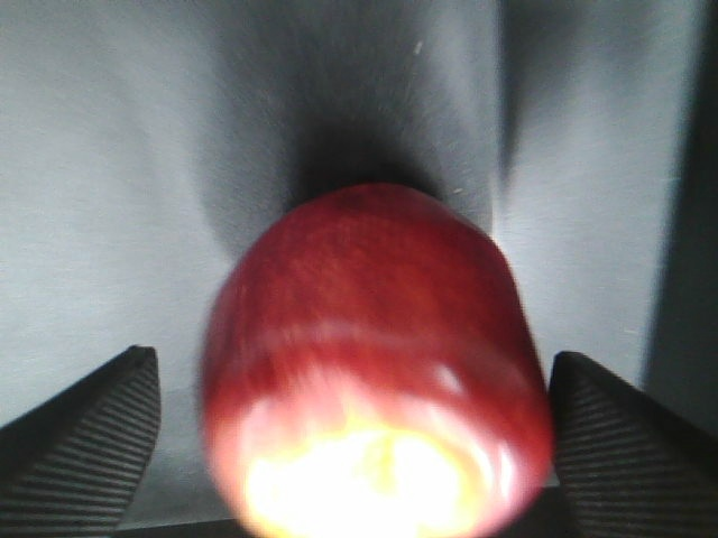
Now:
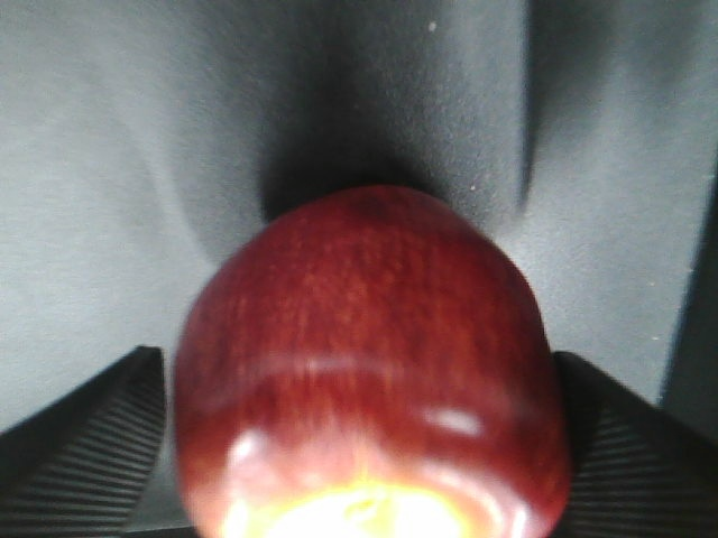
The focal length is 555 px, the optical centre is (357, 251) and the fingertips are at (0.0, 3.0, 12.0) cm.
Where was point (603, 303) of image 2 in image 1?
[581, 298]
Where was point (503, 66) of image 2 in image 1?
[482, 81]
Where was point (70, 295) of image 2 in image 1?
[91, 291]
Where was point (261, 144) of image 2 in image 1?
[269, 151]
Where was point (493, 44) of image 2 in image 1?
[472, 62]
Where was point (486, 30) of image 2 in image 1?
[466, 49]
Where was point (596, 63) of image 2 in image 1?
[567, 70]
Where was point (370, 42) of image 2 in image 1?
[365, 62]
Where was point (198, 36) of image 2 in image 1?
[214, 56]
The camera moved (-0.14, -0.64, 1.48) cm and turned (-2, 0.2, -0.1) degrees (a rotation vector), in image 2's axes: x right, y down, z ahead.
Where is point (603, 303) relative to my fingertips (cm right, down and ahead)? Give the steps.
Same point in image 1: (581, 298)
Lens distortion: small
With the camera's turn undone = (581, 298) rotated by (2, -0.2, 0.1) degrees = (578, 279)
Disparity in x = 578 − 603 = -25 px
Pixels from centre = 578 − 357 = 221 px
Depth = (focal length × move right − pixels from centre × move ahead) / disparity = (555 × (-0.14) − 221 × 1.48) / (-25) = (-77.7 − 327.08) / (-25) = -404.78 / (-25) = 16.2 cm
Right of the camera = (x − centre x) × depth / focal length = (603 − 357) × 16.2 / 555 = 7.2 cm
Down from the camera = (y − centre y) × depth / focal length = (303 − 251) × 16.2 / 555 = 1.5 cm
Offset = (right, down, depth) − fingertips = (7.2, 1.5, 16.2) − (0.0, 3.0, 12.0) = (7.2, -1.5, 4.2) cm
Is that point where the fingertips would close? no
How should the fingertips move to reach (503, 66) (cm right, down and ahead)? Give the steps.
Same point in image 1: (482, 81)
Lens distortion: small
With the camera's turn undone = (482, 81) rotated by (2, -0.2, 0.1) degrees = (482, 60)
Disparity in x = 482 − 503 = -21 px
Pixels from centre = 482 − 357 = 125 px
Depth = (focal length × move right − pixels from centre × move ahead) / disparity = (555 × (-0.14) − 125 × 1.48) / (-21) = (-77.7 − 185) / (-21) = -262.7 / (-21) = 12.5 cm
Right of the camera = (x − centre x) × depth / focal length = (503 − 357) × 12.5 / 555 = 3.3 cm
Down from the camera = (y − centre y) × depth / focal length = (66 − 251) × 12.5 / 555 = -4.2 cm
Offset = (right, down, depth) − fingertips = (3.3, -4.2, 12.5) − (0.0, 3.0, 12.0) = (3.3, -7.2, 0.5) cm
Is that point where the fingertips would close? no
